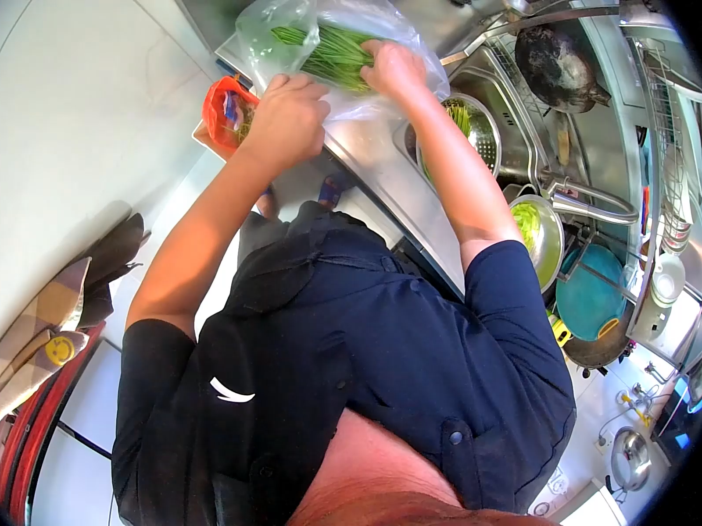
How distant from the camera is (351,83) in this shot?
0.404 meters

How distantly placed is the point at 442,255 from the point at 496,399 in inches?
20.54

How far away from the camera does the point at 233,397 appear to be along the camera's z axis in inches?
6.88

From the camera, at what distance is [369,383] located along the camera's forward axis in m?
0.192

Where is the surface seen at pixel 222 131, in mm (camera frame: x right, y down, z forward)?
(-306, -319, 543)

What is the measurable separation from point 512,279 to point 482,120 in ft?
2.191

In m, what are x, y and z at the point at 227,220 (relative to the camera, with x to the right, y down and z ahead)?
(-0.142, -0.048, 0.286)

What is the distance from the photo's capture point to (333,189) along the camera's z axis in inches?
49.77

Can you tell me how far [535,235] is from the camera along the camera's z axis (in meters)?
0.819

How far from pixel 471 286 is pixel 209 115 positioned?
598 millimetres

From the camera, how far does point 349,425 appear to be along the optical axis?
172 millimetres

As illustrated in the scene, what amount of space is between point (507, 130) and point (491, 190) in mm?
603

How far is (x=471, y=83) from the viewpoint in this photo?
603 millimetres

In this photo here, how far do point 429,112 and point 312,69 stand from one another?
0.756ft

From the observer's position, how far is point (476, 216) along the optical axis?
12.33 inches

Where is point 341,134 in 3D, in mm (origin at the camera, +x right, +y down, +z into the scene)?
(-15, -256, 496)

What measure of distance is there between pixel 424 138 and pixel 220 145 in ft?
1.542

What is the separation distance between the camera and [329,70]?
38.5 cm
